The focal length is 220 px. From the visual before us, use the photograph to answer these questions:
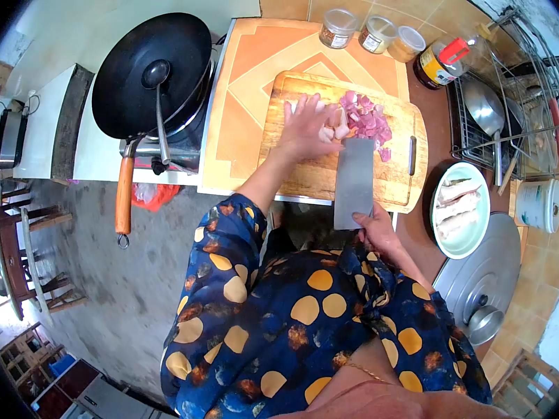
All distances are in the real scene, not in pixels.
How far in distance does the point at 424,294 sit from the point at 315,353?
0.16 meters

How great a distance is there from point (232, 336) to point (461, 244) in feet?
1.92

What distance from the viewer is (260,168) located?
1.198ft

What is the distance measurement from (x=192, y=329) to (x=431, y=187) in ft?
1.93

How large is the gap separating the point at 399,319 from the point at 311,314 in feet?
0.35

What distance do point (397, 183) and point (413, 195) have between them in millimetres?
54

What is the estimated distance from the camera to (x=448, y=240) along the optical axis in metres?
0.42

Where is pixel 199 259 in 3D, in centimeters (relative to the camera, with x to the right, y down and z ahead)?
(-10.6, 6.6, 26.6)

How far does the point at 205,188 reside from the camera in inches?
17.94

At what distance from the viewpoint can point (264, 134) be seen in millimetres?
427

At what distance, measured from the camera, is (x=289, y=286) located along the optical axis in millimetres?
234

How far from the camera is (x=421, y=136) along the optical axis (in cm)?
42.3

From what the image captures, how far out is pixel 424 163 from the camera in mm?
429

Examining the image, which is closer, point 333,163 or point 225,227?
point 225,227

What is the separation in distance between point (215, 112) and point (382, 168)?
0.40m

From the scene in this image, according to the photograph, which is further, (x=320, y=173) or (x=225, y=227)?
(x=320, y=173)

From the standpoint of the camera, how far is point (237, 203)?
12.67 inches

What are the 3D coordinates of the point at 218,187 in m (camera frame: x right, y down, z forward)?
(-0.134, -0.047, 0.459)

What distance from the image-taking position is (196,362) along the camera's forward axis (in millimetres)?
144

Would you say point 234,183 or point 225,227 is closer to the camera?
point 225,227

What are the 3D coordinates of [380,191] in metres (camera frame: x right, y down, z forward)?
(0.221, -0.039, 0.437)
